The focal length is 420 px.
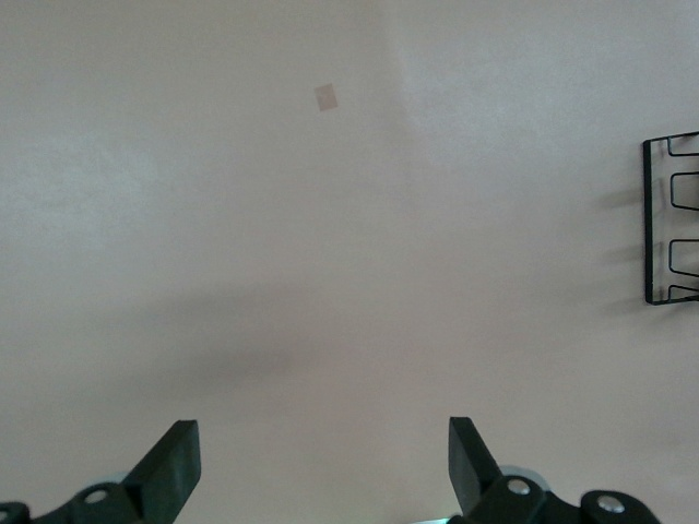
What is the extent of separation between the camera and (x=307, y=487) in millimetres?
637

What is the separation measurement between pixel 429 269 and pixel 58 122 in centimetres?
52.2

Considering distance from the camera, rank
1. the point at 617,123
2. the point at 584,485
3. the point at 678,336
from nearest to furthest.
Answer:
the point at 617,123
the point at 678,336
the point at 584,485

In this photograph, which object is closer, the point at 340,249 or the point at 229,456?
the point at 340,249

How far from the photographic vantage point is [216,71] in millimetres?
532

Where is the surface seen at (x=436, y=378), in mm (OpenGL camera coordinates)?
(120, -160, -607)

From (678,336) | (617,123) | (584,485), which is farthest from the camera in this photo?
(584,485)

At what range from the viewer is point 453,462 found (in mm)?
142

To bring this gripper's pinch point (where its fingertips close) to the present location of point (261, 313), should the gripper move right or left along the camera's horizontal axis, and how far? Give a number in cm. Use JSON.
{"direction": "left", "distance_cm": 11.7}

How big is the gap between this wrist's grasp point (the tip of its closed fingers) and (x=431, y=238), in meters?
0.437

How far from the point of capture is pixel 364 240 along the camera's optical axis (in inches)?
22.53

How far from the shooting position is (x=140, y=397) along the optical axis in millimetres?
609

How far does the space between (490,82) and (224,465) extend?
655 millimetres

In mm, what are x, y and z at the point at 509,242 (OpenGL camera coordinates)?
(213, 33, -575)

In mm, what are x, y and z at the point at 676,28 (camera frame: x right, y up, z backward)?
(406, 299, -529)

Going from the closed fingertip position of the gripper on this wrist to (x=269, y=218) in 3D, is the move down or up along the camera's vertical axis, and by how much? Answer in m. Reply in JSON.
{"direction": "up", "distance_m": 0.126}

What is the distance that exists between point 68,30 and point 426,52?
1.466 feet

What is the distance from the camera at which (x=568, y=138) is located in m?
0.551

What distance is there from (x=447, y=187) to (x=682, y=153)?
12.30 inches

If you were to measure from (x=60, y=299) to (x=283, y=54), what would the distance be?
45.0 centimetres

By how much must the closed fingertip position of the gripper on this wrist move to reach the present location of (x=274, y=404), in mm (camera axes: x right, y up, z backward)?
(-103, -138, -448)

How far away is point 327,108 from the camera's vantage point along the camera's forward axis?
0.542 meters

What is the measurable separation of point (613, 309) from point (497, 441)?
25.3 cm

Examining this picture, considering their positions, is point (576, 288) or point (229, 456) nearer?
point (576, 288)

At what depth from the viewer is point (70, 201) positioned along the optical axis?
55.9cm

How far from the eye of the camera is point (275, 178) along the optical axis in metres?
0.557

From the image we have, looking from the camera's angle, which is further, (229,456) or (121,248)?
(229,456)
